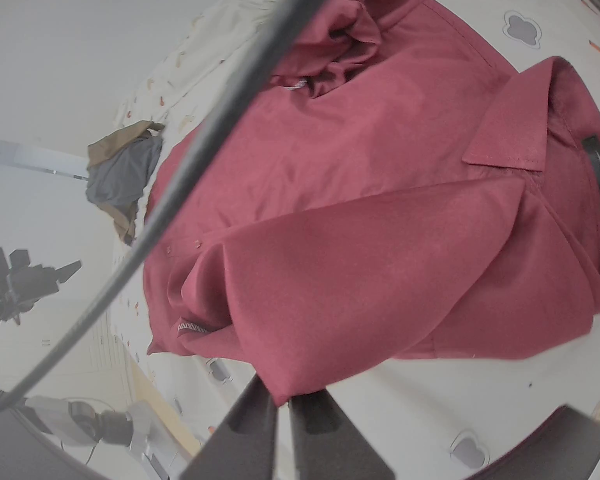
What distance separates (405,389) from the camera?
11.8 centimetres

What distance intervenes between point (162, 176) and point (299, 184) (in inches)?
16.46

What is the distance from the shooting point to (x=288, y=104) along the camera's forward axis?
21.9cm

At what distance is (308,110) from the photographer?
0.655 feet

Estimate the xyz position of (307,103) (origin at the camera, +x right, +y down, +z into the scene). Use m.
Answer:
(0.010, -0.152, 0.202)

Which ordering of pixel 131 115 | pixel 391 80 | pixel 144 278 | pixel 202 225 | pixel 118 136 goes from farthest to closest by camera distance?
1. pixel 131 115
2. pixel 118 136
3. pixel 144 278
4. pixel 202 225
5. pixel 391 80

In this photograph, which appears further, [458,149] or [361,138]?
[361,138]

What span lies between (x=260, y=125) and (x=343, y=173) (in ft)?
0.502

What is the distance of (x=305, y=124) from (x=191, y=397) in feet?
1.519

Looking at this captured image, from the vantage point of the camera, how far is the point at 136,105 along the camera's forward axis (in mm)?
742

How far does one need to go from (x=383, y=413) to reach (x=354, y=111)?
25.8 cm

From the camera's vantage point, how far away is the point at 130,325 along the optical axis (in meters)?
0.536

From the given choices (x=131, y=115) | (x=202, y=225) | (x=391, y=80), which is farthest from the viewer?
(x=131, y=115)

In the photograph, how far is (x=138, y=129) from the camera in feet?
1.638

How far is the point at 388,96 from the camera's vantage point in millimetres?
148

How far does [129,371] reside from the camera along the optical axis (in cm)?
166.2

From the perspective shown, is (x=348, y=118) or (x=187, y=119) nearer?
(x=348, y=118)

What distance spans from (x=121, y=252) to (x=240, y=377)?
0.847m

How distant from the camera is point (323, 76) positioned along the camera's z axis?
0.180 m

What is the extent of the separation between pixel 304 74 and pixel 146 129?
2.133 ft

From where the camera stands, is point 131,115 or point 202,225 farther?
point 131,115

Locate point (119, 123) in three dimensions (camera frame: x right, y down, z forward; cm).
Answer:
(-104.4, -71.3, 82.6)

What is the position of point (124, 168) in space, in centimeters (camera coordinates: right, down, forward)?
(-54.0, -23.3, 47.9)
